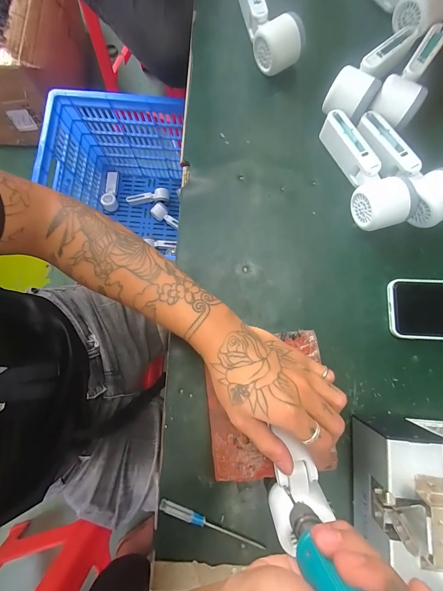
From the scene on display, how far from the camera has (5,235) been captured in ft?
0.856

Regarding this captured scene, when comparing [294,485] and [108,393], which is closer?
[294,485]

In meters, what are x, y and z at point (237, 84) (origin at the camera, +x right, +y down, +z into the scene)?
(0.024, -0.308, 0.399)

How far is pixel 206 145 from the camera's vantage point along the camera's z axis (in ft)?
1.307

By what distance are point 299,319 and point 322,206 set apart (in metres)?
0.160

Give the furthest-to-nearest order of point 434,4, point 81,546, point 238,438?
point 81,546, point 434,4, point 238,438

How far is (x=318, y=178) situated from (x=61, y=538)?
118.2 centimetres

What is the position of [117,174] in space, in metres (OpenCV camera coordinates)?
(-0.430, -0.502, 1.143)

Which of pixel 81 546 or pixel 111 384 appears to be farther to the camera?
pixel 81 546

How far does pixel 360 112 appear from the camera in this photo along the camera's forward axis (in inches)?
14.29

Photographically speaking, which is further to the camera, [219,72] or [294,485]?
[219,72]

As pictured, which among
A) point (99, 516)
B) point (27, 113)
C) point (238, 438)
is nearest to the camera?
point (238, 438)

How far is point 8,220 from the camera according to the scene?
0.255 meters

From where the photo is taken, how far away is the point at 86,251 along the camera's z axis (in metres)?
0.288

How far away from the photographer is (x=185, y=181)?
1.292 feet

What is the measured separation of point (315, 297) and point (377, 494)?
8.30 inches

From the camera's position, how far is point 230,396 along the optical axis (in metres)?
0.269

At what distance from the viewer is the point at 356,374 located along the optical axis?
36.3cm

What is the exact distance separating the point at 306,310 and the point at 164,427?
22.8 centimetres

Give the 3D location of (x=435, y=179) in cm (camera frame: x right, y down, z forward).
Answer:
(26.6, -14.5, 34.9)

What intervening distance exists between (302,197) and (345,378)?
0.245m

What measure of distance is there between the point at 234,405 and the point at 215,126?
0.372 m

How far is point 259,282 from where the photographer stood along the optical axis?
0.374m
